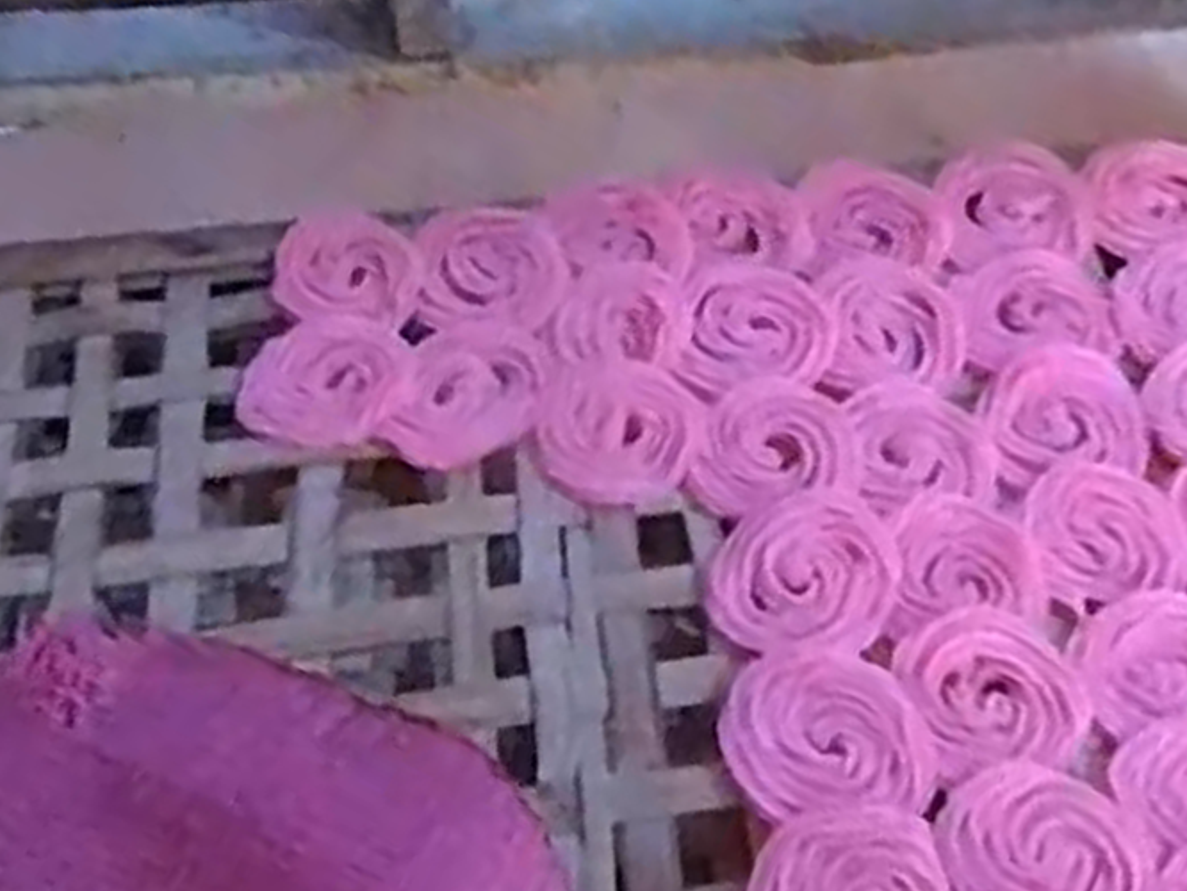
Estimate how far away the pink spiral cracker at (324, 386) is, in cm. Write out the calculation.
Edges: (240, 382), (402, 382)
True span: about 7.1 cm
Apparent span = 402 - 240 = 162 px
Focal length: about 1420 px
Distance = focal length * true span / apparent span = 1420 * 7.1 / 162 = 62.2 cm
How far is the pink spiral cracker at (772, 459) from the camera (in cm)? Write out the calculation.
Edges: (690, 468), (857, 466)
True span: about 7.1 cm
Apparent span = sqrt((857 - 690)^2 + (468 - 466)^2) = 167 px
Distance = focal length * true span / apparent span = 1420 * 7.1 / 167 = 60.4 cm
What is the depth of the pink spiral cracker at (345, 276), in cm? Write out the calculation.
Edges: (272, 269), (420, 269)
True span: about 6.7 cm
Apparent span = 420 - 272 = 148 px
Distance = focal length * true span / apparent span = 1420 * 6.7 / 148 = 64.3 cm
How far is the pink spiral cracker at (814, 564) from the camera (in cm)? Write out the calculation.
Edges: (707, 573), (899, 573)
True span: about 7.6 cm
Apparent span = 899 - 707 = 192 px
Distance = focal length * true span / apparent span = 1420 * 7.6 / 192 = 56.2 cm
